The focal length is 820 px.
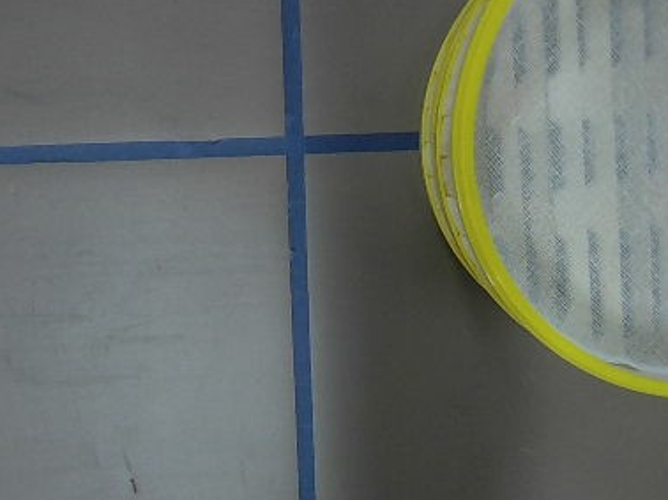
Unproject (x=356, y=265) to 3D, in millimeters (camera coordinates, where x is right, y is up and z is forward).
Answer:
(12, -9, 459)

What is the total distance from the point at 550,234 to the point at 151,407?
9.67 inches

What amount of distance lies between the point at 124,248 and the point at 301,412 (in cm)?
13.7

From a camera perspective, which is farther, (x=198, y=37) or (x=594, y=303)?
(x=198, y=37)

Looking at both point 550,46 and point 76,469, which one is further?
point 76,469

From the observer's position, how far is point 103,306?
45.9 cm

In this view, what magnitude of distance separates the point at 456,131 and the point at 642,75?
0.094 metres

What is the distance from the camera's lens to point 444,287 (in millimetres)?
461

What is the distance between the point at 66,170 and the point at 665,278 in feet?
1.022

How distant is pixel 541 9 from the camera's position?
1.163 feet

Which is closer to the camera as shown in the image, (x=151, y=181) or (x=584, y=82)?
(x=584, y=82)

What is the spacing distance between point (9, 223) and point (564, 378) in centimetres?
32.5

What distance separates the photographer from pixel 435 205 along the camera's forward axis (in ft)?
1.408

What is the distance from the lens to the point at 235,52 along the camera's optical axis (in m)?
0.444

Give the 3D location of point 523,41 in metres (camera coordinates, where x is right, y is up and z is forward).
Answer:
(0.080, 0.088, 0.356)

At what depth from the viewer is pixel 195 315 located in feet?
1.511

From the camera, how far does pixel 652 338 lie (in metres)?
0.370

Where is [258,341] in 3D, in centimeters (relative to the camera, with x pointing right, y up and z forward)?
(-4.3, -5.2, 46.3)

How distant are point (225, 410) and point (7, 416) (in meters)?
0.127

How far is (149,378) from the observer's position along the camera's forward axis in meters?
0.465

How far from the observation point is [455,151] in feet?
1.079
